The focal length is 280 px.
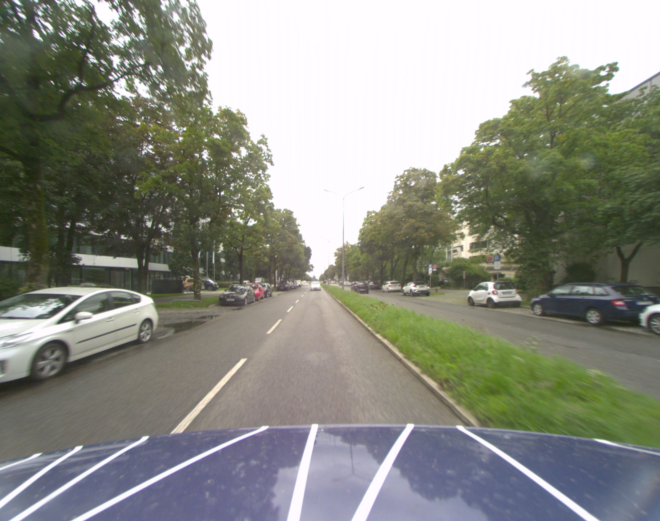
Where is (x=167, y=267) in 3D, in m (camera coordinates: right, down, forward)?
(-27.70, 1.20, 46.59)

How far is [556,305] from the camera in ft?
39.2

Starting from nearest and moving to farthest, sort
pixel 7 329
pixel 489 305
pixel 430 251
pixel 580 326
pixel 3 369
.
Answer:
pixel 3 369, pixel 7 329, pixel 580 326, pixel 489 305, pixel 430 251

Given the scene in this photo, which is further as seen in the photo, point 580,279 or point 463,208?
point 580,279

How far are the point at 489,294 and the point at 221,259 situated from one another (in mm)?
50478

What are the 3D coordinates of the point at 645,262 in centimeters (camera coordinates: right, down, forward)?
(2207, 20, 2112)

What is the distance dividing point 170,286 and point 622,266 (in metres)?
39.2

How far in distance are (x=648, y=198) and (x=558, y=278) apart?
927 inches

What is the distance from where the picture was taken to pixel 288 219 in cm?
4576

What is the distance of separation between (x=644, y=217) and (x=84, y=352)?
54.6ft

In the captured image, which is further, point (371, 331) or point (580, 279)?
point (580, 279)

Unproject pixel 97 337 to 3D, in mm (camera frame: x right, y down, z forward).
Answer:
(-4811, 1590, 5483)

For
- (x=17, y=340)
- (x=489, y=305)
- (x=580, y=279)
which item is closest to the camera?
(x=17, y=340)

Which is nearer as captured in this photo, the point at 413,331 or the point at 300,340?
the point at 413,331

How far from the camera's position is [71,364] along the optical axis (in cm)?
488

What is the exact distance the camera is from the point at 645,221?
10.5 meters

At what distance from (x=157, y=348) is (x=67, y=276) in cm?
1336

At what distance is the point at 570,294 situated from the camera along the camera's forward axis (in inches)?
451

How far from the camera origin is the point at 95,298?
5807mm

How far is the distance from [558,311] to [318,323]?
974 cm

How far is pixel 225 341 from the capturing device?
25.7 ft

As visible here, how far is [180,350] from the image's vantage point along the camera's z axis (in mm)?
6746

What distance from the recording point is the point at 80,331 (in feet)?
16.7
